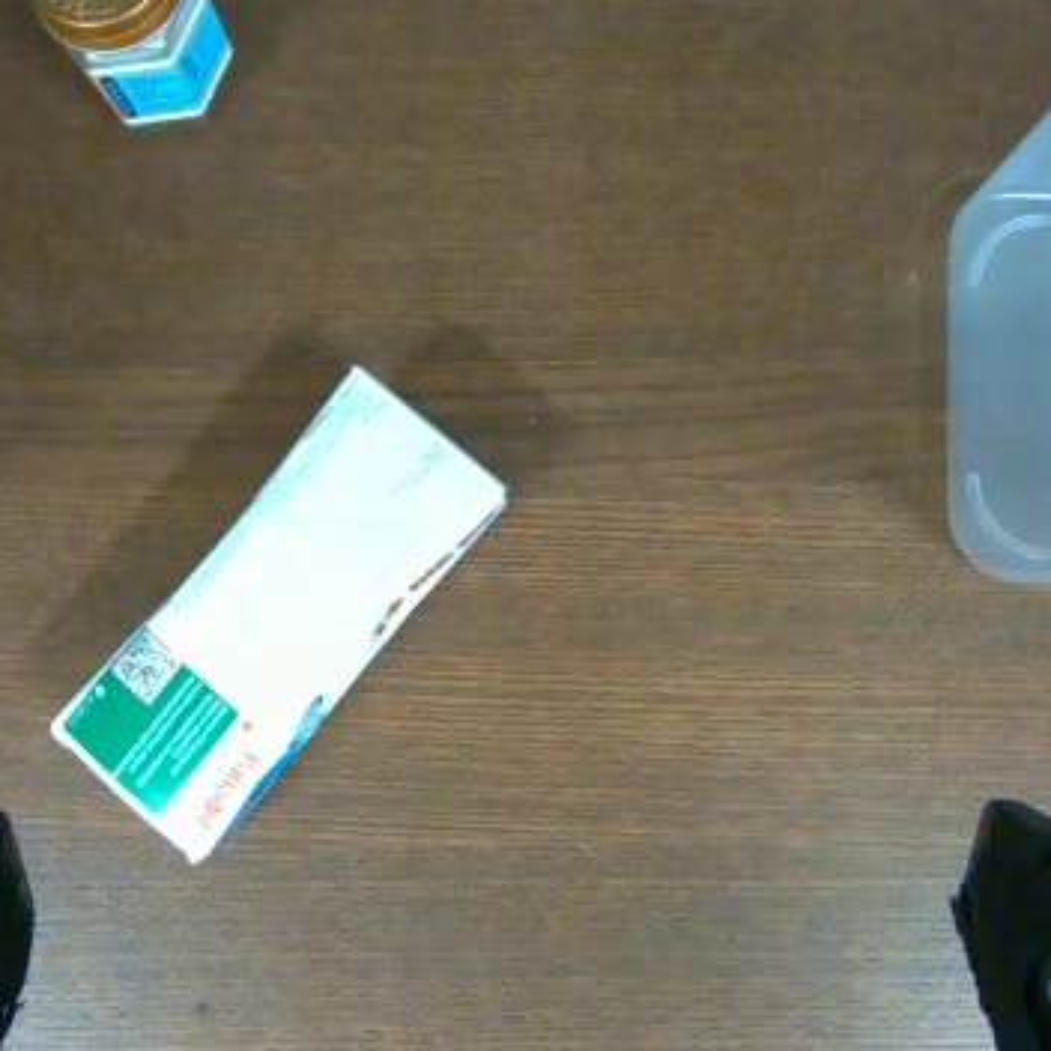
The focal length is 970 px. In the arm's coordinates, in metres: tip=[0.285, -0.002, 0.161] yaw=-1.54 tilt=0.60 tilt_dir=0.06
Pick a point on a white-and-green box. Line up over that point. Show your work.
White-and-green box: at (213, 694)
Going straight down, the gripper lands at: (512, 732)
Offset right in the picture ~ -0.072 m
Offset up in the picture ~ 0.011 m
Picture right, in the arm's axes = (cos(yaw), sin(yaw)) = (cos(-1.54), sin(-1.54)) = (0.031, -1.000)
Picture up, in the arm's axes = (-sin(yaw), cos(yaw)) = (1.000, 0.031)
Move = offset right * picture right + offset up * picture up = -0.072 * (0.031, -1.000) + 0.011 * (1.000, 0.031) = (0.009, 0.072) m
Target = tip + move = (0.285, -0.002) + (0.009, 0.072) = (0.294, 0.070) m
Distance to move = sqrt(0.009**2 + 0.072**2) = 0.073 m
Lined up already (within 0.02 m)? 0.073 >= 0.02, so no
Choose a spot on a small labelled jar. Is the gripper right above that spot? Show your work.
Small labelled jar: at (138, 34)
Going straight down, the gripper lands at: (512, 732)
Offset right in the picture ~ -0.098 m
Offset up in the picture ~ 0.180 m
Picture right, in the arm's axes = (cos(yaw), sin(yaw)) = (cos(-1.54), sin(-1.54)) = (0.031, -1.000)
Picture up, in the arm's axes = (-sin(yaw), cos(yaw)) = (1.000, 0.031)
Move = offset right * picture right + offset up * picture up = -0.098 * (0.031, -1.000) + 0.180 * (1.000, 0.031) = (0.177, 0.104) m
Target = tip + move = (0.285, -0.002) + (0.177, 0.104) = (0.462, 0.102) m
Distance to move = sqrt(0.177**2 + 0.104**2) = 0.205 m
Lined up (within 0.02 m)? 0.205 >= 0.02, so no
